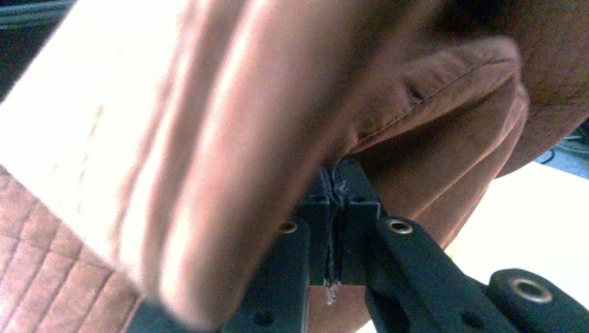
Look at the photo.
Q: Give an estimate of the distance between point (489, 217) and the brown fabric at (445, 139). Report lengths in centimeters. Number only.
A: 38.8
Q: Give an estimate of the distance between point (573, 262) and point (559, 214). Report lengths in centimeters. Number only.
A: 9.5
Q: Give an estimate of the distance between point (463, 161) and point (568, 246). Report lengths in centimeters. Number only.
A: 38.1
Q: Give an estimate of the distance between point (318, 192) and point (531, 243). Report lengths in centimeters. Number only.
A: 43.1
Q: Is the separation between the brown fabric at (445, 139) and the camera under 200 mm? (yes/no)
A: Yes
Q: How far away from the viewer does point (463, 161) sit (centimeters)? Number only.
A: 12.3
